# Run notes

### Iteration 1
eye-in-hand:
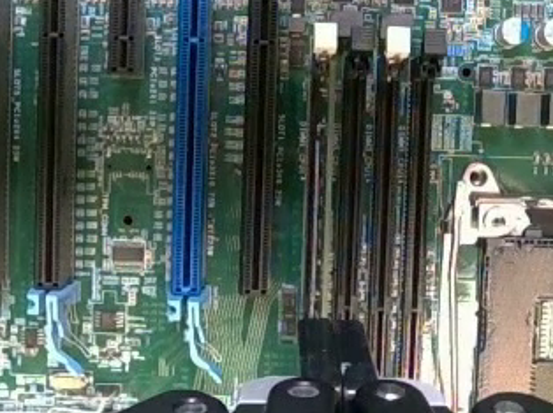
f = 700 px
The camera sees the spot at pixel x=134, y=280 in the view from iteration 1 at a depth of 218 millimetres.
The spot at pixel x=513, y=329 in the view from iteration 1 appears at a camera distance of 219 millimetres.

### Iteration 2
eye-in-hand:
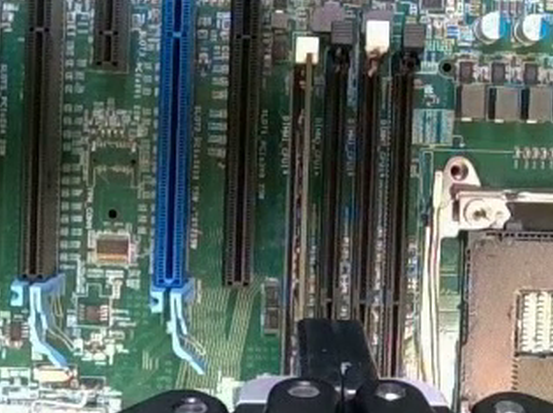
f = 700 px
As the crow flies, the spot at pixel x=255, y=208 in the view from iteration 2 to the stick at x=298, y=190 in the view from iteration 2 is 14 millimetres.
